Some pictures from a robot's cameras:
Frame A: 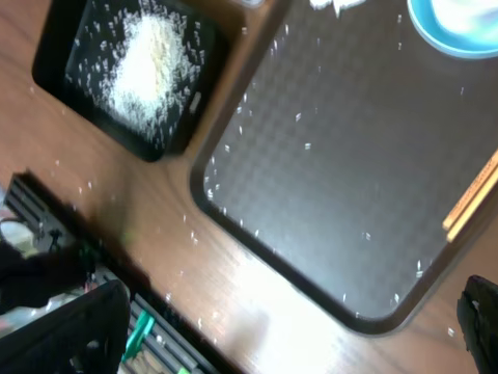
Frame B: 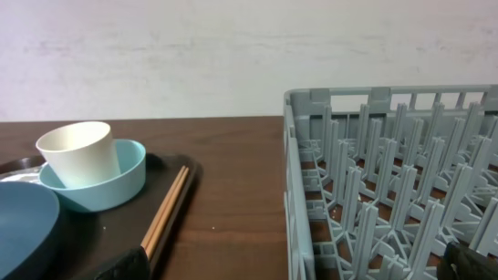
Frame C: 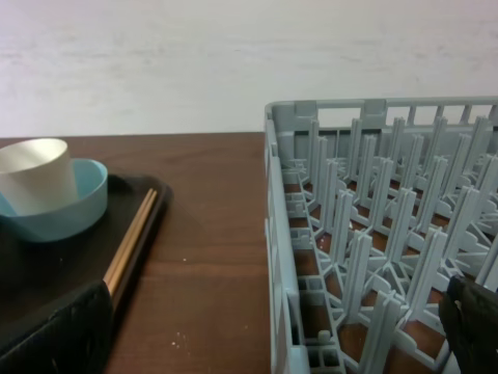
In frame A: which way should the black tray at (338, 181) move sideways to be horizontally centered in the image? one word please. left
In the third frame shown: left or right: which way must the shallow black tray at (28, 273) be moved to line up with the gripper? right
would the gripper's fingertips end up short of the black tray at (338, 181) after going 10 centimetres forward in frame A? yep
